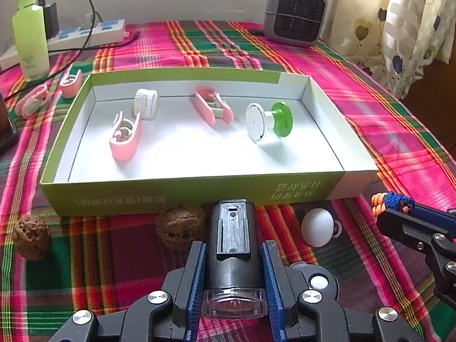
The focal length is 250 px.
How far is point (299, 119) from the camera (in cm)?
26.0
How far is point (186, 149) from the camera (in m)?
0.207
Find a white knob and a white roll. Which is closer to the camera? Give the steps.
White knob: at (318, 227), depth ≈ 15.5 cm
White roll: at (147, 104), depth ≈ 20.8 cm
Comparison: 15.5 < 20.8
Answer: white knob
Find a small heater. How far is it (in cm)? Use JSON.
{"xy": [295, 13], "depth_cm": 38.6}
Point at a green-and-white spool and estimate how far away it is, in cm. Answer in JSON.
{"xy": [268, 120], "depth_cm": 20.6}
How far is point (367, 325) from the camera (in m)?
0.066
